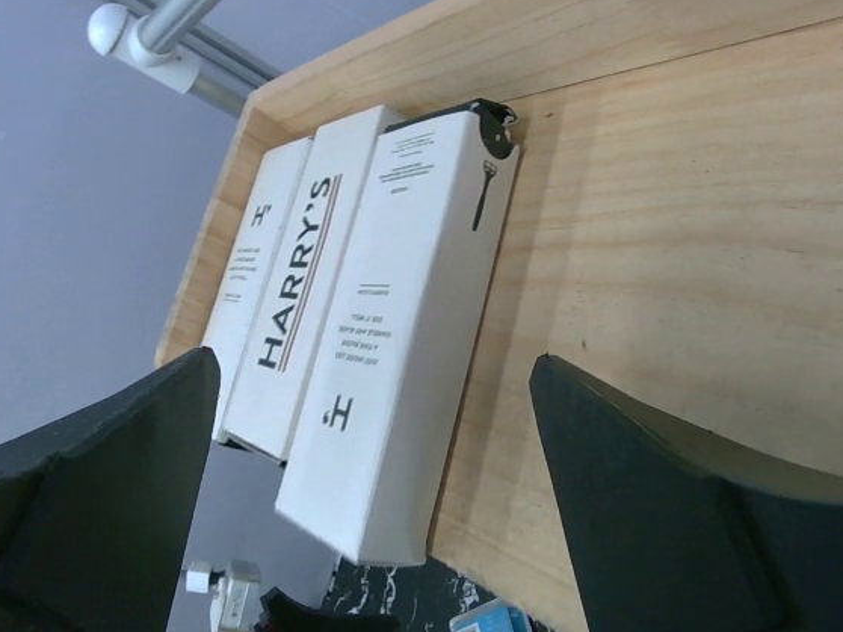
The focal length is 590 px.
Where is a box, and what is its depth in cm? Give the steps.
Pixel: (360, 484)
Edge pixels: (344, 555), (448, 110)
Size in the image = √((448 − 344)² + (555 − 110)²) = 457 px
True size ≈ 16.6 cm
Distance = focal length × true size ÷ size in the image = 590 × 16.6 ÷ 457 = 21.4 cm
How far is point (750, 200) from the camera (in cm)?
16.7
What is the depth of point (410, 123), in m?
0.250
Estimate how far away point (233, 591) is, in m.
0.432
